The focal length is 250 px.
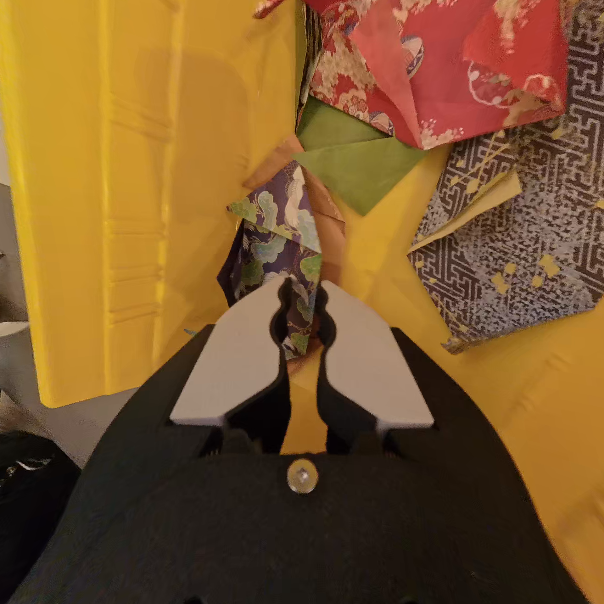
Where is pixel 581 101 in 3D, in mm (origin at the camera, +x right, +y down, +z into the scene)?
(99, -71, 90)

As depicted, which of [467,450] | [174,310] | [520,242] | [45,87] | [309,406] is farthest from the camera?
[309,406]

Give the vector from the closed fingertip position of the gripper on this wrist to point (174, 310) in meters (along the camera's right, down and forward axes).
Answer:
(-0.075, 0.015, 0.006)

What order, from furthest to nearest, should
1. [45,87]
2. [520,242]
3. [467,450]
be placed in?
[520,242], [45,87], [467,450]

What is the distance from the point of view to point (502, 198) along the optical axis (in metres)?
0.088

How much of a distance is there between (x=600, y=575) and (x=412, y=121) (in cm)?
15.4

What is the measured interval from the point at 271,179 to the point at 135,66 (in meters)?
0.066

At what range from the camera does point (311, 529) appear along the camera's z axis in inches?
1.67

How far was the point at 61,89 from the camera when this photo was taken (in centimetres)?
8.4

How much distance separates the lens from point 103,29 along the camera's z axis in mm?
86

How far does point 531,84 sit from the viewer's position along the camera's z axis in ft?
0.249

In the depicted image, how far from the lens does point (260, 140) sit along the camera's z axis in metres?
0.148

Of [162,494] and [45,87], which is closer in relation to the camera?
[162,494]

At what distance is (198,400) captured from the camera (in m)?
0.067

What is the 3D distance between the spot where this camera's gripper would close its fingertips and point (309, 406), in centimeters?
8.9

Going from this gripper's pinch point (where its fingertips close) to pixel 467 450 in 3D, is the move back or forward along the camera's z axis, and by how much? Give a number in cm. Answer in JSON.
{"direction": "back", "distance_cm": 8.6}

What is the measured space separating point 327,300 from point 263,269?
6.2 centimetres

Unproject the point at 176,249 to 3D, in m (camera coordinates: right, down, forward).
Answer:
(-0.068, -0.028, 0.137)

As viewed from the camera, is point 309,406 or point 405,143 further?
point 309,406

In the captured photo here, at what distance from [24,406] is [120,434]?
63.1 cm

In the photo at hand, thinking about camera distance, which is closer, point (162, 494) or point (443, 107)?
point (162, 494)

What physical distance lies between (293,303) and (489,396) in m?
0.109

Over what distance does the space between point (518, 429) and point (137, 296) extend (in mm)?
192

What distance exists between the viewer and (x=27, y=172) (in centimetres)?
8.6

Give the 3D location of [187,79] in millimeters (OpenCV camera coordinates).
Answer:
(-50, -97, 111)

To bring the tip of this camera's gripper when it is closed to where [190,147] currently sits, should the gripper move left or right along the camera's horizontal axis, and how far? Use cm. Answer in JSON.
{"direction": "left", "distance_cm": 5.5}

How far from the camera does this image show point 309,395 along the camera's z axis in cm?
17.5
